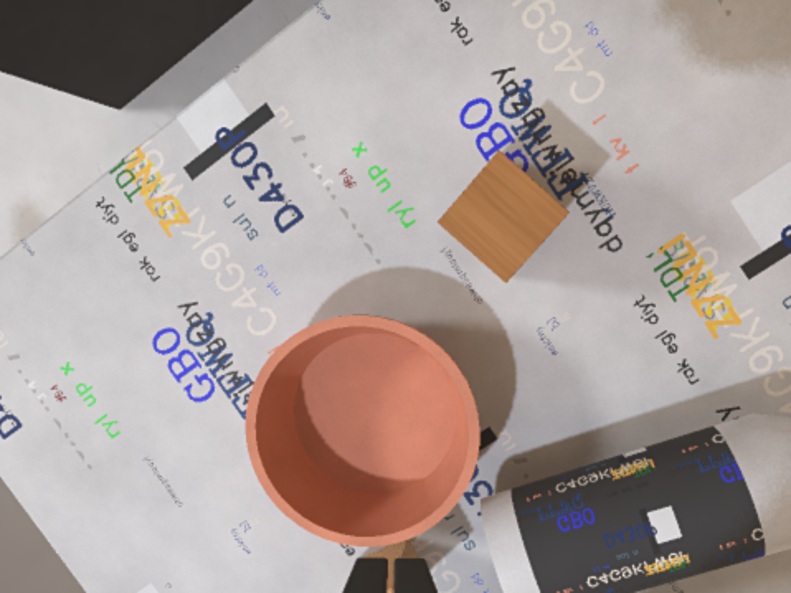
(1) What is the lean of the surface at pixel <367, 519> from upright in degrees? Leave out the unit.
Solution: 11
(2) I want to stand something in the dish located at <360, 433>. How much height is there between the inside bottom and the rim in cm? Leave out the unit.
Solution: 3.9
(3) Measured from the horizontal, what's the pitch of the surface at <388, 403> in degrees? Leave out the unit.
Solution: 0
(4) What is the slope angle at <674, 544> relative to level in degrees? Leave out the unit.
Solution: 6
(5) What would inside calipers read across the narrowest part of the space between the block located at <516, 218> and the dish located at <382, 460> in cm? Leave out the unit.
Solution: 4.0
